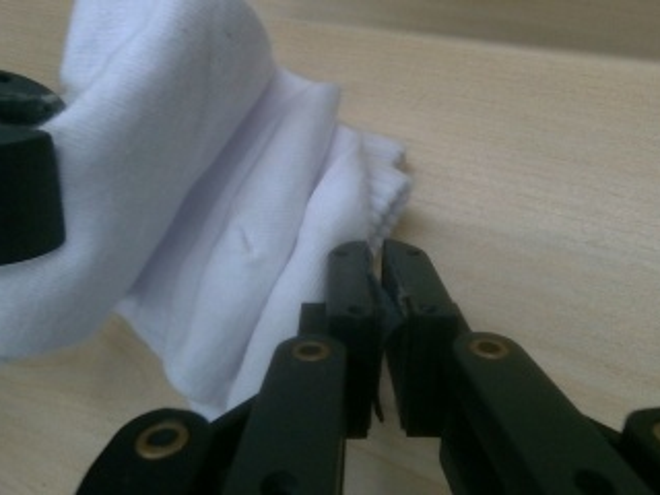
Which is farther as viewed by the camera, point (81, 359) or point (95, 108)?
point (81, 359)

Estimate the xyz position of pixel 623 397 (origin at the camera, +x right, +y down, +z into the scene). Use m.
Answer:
(0.072, 0.036, 0.108)

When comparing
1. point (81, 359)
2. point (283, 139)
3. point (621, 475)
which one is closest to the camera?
point (621, 475)

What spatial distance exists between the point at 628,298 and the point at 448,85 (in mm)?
75

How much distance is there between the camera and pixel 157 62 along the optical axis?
75 mm

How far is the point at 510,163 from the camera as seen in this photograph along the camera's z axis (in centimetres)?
12.3

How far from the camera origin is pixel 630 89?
4.62 inches

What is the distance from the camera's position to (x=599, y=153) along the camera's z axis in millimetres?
117

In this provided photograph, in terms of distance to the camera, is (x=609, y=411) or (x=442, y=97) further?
(x=442, y=97)

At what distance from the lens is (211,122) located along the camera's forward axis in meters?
0.09

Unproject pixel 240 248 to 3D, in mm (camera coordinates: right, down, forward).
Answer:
(-19, 0, 94)

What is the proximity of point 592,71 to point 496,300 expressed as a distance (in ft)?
0.22

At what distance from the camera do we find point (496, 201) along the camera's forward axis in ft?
0.40

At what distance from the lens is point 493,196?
0.12 meters

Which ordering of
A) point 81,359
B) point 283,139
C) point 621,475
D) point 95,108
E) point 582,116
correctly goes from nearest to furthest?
1. point 621,475
2. point 95,108
3. point 283,139
4. point 582,116
5. point 81,359

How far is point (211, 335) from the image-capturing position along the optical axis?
9.5cm

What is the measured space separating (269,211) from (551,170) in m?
0.08

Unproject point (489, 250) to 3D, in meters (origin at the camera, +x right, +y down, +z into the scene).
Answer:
(0.043, 0.001, 0.122)

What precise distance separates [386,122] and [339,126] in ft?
0.10

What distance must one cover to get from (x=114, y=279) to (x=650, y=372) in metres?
0.12

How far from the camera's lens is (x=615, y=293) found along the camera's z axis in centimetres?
11.2

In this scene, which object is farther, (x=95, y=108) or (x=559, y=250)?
(x=559, y=250)

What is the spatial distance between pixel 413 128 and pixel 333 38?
0.04 meters
